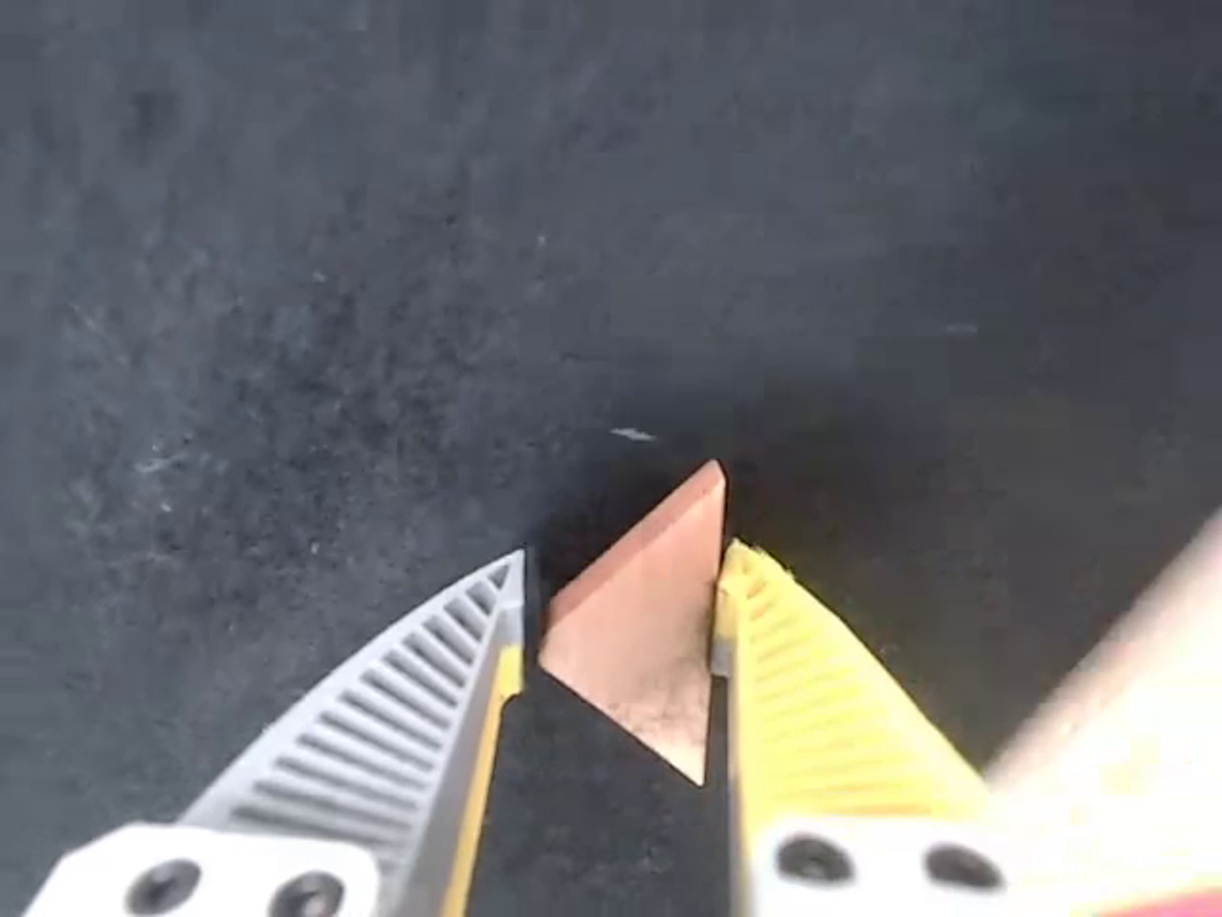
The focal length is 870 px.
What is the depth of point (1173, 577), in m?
0.13
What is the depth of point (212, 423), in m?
0.12
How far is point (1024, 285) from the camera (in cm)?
10.9
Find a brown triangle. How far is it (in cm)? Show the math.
Position in the image: (640, 633)
Endpoints: (548, 610), (712, 622)
Apparent size = sqrt((712 - 548)**2 + (622 - 610)**2) = 164 px
Real size ~ 2.3 cm
Depth = focal length * real size / apparent size = 870 * 2.3 / 164 = 12.2 cm
